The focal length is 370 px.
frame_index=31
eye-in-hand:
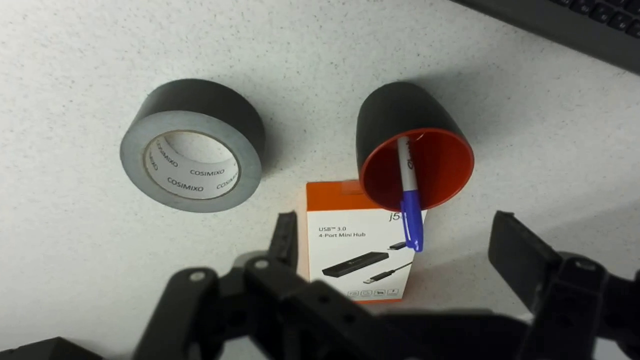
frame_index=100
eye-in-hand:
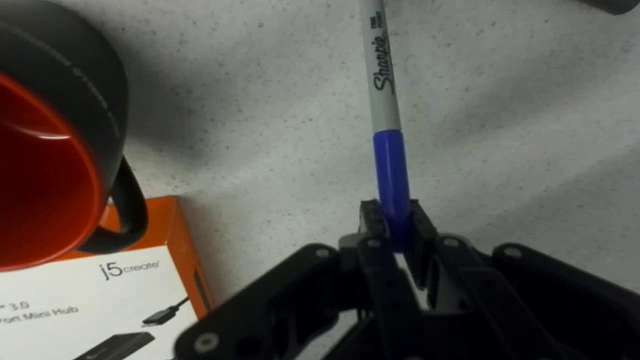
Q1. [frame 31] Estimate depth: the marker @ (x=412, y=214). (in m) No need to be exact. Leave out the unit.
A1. 0.30

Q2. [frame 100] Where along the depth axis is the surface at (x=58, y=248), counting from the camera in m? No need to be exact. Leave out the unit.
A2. 0.14

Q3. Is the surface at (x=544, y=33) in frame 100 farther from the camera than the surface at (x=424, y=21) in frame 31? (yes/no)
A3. no

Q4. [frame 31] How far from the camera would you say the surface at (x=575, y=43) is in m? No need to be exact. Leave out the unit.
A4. 0.29

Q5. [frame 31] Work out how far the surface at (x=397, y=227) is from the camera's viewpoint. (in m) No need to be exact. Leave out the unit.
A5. 0.40

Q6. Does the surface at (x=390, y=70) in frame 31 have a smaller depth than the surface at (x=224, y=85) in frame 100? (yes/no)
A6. no

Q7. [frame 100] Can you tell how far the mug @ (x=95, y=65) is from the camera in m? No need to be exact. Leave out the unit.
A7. 0.14

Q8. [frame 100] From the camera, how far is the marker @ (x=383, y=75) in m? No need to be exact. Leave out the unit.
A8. 0.16

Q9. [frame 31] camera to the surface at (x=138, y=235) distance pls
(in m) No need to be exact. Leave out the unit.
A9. 0.46

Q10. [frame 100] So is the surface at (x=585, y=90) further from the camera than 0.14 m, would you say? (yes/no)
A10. yes

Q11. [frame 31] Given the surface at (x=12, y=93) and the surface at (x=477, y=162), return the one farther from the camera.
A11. surface at (x=477, y=162)

